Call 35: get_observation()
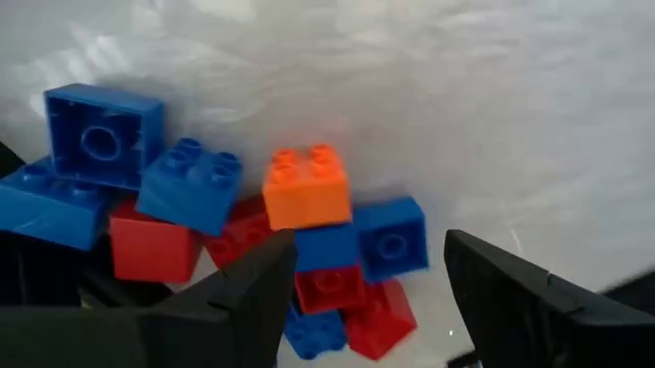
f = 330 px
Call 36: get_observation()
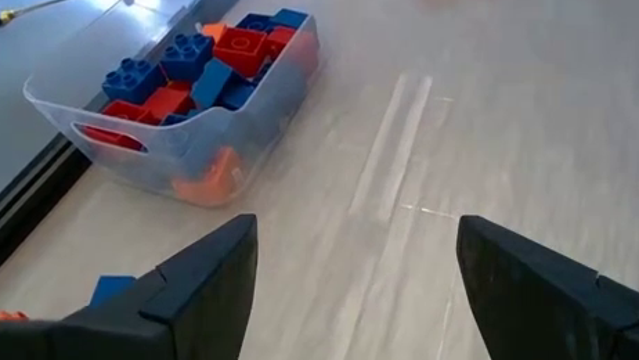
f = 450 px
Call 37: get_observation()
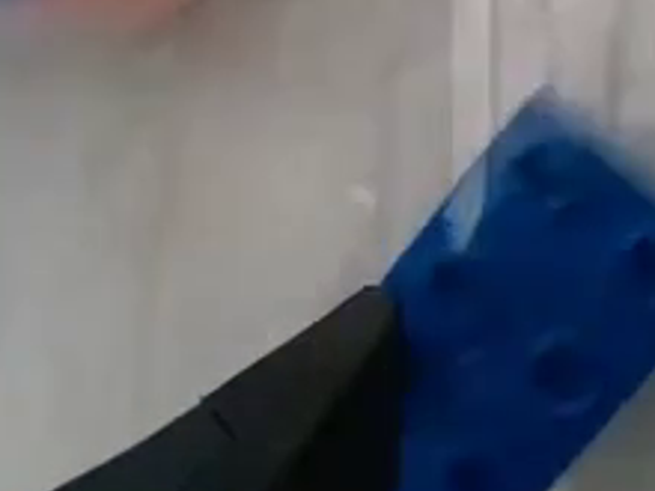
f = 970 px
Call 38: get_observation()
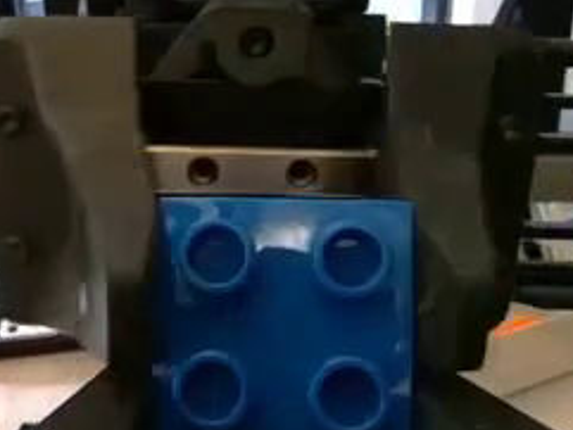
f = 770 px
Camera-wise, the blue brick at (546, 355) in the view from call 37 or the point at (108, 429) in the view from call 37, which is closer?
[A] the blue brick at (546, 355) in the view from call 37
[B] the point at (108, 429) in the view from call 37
[A] the blue brick at (546, 355) in the view from call 37
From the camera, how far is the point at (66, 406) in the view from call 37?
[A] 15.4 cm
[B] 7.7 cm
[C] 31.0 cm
[A] 15.4 cm
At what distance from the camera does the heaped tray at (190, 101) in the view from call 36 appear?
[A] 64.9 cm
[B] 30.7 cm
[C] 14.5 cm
[B] 30.7 cm
